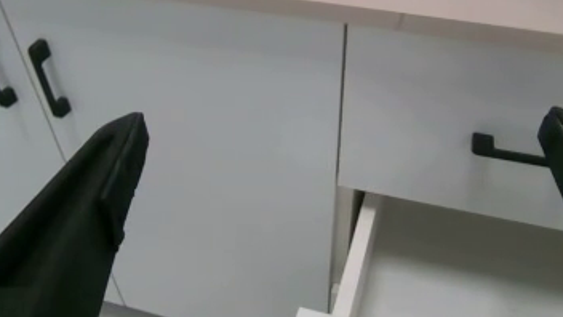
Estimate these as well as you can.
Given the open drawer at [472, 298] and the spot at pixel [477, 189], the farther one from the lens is the open drawer at [472, 298].
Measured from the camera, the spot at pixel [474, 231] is 0.78 m away.
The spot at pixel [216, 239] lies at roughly 0.75 m from the camera.
